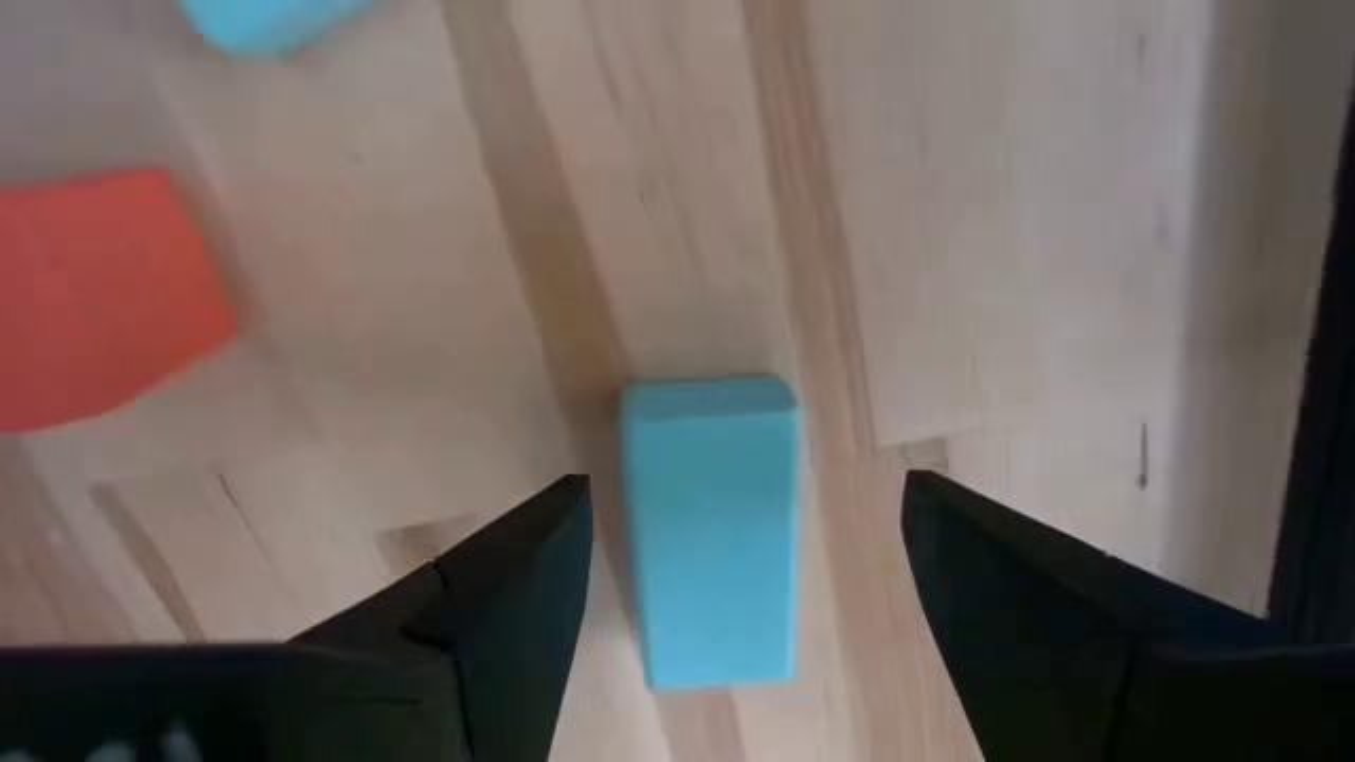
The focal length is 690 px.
With image rows numbered from the top starting at zero, is the row number of the teal block at 710,528 larger than that of the red block at 94,297?
yes
Sweeping the gripper from the image's right edge toward its left edge, which object does it meet first, the red block at 94,297 or the teal block at 710,528?
the teal block
Moving a pointer leftward across the image, is the teal block at 710,528 reached after the red block at 94,297?
no
